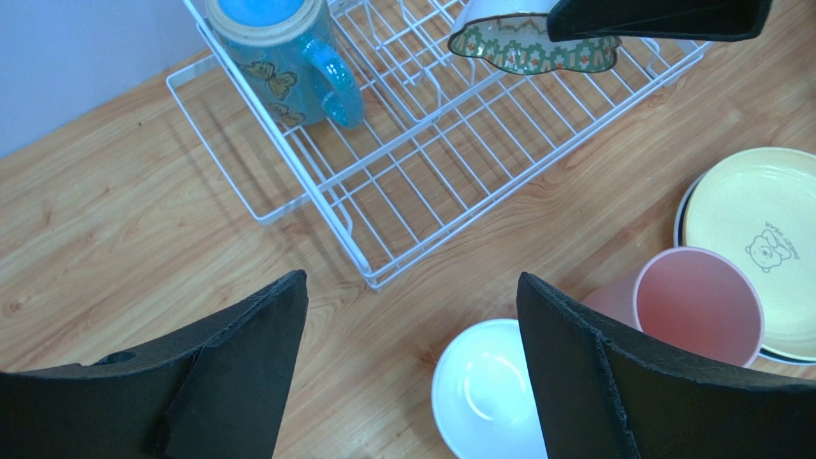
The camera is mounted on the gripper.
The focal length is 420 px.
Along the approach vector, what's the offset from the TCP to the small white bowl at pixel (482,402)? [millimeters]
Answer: Approx. 36 mm.
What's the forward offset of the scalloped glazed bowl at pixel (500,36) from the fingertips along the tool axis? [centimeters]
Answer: Approx. 13.5 cm.
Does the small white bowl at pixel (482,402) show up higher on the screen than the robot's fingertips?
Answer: No.
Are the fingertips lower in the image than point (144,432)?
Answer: No.
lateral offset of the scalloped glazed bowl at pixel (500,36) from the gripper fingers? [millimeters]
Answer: Right by 44 mm.
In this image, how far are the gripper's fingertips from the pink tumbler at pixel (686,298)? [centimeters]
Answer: Approx. 28.1 cm.
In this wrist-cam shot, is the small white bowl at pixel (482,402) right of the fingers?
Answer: Yes.
